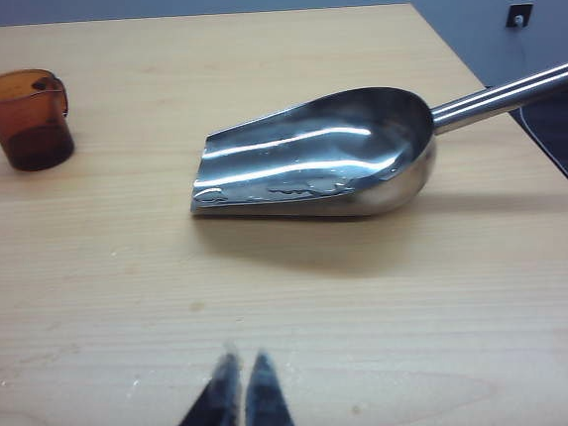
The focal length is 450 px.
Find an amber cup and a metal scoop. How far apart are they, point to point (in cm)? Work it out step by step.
Amber cup: at (22, 103), depth ≈ 32.4 cm
Metal scoop: at (348, 153), depth ≈ 32.3 cm
Gap across the image ≈ 23.6 cm
Depth gap = 32.4 − 32.3 = 0.1 cm
Distance = √(gap across the image² + depth gap²) = √(23.6² + 0.1²) = 23.6 cm
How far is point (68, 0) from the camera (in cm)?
157.5
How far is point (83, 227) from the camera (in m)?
0.30
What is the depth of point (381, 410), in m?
0.20
